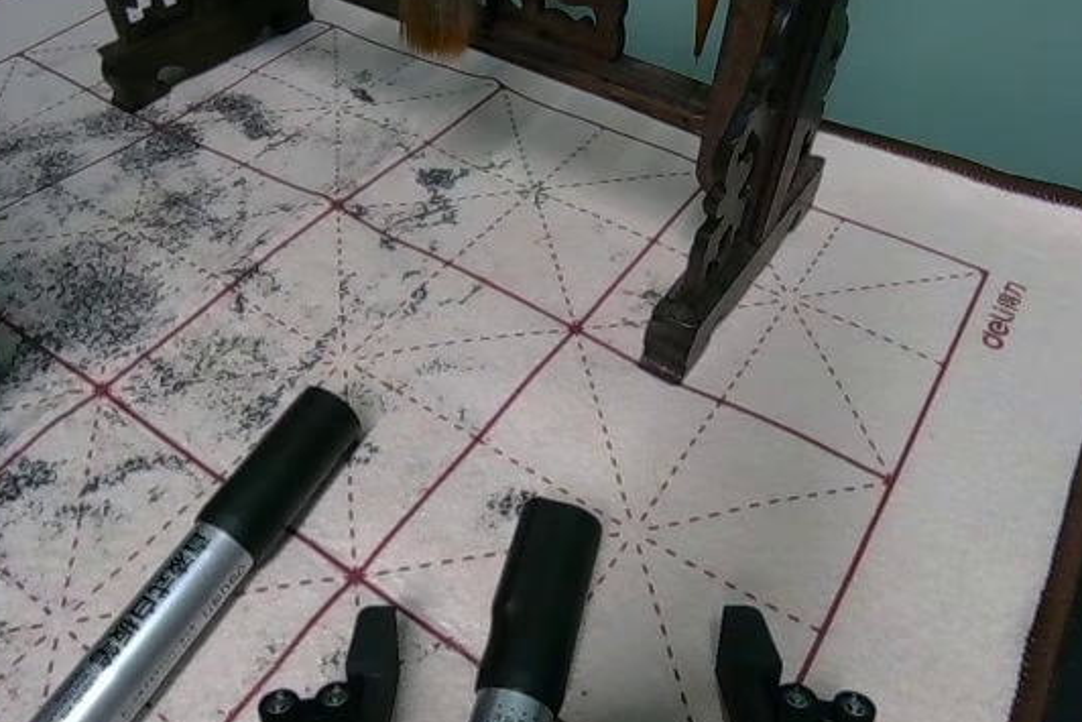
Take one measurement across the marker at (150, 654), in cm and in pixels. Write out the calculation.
Physical size ~ 1.6 cm
Edge pixels: (113, 623), (171, 671)
Size in the image = sqrt((171 - 113)**2 + (671 - 623)**2) = 75 px
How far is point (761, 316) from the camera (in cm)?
25.0
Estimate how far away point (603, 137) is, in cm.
31.2
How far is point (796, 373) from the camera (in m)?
0.235
